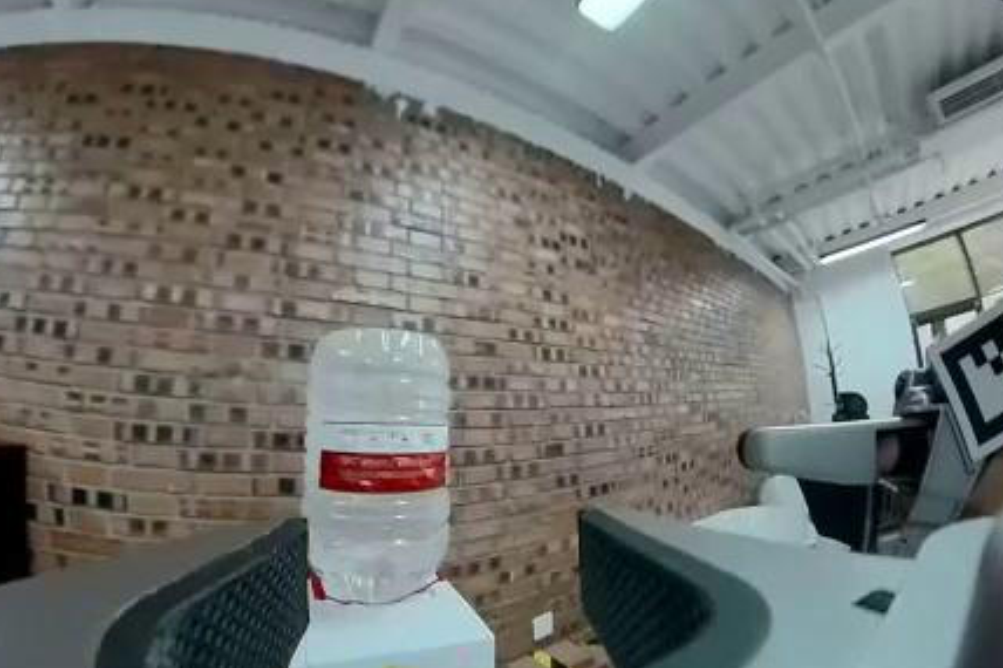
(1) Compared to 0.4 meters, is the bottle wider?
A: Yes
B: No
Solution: B
